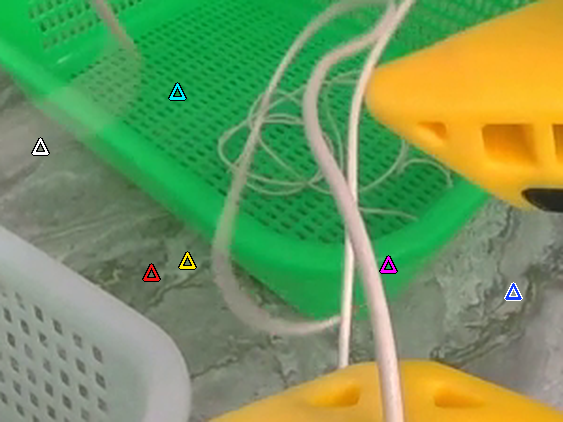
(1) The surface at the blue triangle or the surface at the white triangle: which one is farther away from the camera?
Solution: The surface at the white triangle.
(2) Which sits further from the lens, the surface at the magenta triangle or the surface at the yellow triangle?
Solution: The surface at the yellow triangle.
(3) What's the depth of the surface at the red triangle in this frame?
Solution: Approximately 16.5 inches.
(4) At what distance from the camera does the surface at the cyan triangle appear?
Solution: Approximately 20.2 inches.
